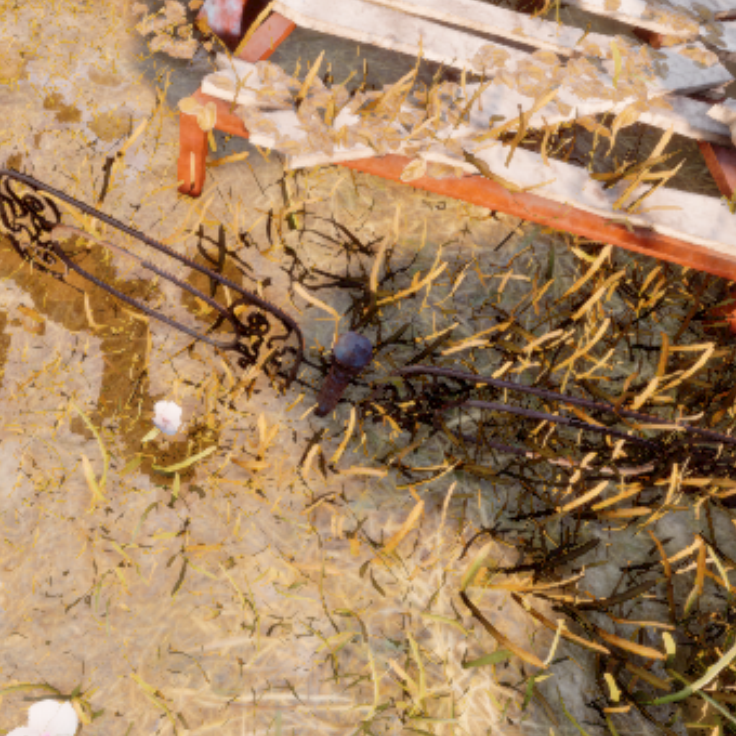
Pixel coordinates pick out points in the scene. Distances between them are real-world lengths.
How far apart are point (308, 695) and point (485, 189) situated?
2.35 m

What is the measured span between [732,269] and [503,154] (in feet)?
4.12

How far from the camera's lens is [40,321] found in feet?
10.7

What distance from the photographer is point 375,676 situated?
8.79ft

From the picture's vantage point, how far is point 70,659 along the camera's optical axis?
2.72m

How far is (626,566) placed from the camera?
329cm

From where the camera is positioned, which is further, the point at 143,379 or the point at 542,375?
the point at 542,375

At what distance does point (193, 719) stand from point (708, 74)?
425 cm

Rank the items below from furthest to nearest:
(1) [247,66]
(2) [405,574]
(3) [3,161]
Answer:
1. (3) [3,161]
2. (1) [247,66]
3. (2) [405,574]

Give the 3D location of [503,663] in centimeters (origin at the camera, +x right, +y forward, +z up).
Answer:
(50, 304, -112)

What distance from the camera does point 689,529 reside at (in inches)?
141

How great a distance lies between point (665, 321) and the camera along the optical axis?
414 cm

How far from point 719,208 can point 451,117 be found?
1441 mm

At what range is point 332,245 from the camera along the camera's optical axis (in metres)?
3.87

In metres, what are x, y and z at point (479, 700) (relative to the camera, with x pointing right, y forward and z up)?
(0.39, 2.94, -1.22)

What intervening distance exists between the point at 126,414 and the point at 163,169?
5.13 ft

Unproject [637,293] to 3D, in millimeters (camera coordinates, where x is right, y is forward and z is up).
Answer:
(1425, 3936, 439)

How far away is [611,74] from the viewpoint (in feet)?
12.9

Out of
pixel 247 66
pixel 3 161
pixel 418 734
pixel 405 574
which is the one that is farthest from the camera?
pixel 3 161

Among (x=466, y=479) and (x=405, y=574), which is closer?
(x=405, y=574)

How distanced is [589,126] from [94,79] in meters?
3.32

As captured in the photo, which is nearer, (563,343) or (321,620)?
(321,620)

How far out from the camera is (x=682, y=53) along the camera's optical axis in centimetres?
416
